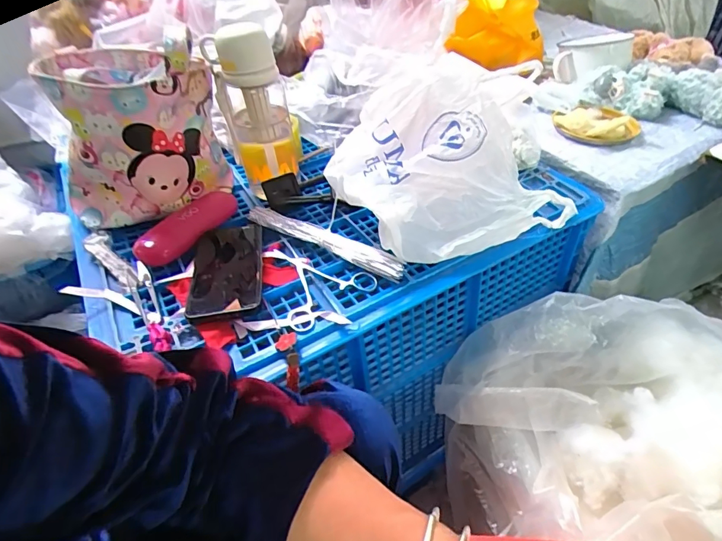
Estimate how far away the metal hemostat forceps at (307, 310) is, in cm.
53.0
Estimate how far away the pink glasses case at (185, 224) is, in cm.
57.7
